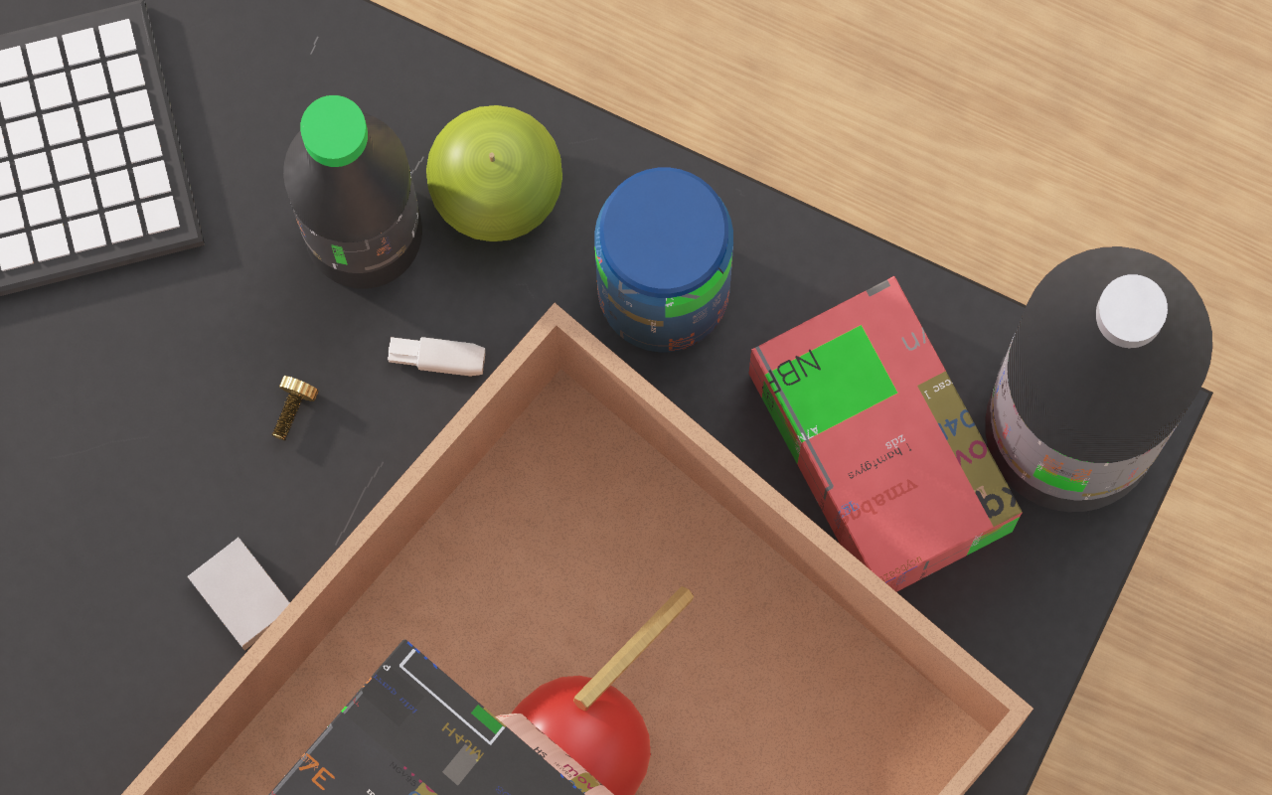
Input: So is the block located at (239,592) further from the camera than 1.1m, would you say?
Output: Yes.
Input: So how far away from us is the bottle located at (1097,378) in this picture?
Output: Depth: 2.13m.
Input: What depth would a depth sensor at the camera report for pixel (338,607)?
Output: 2.35m or so.
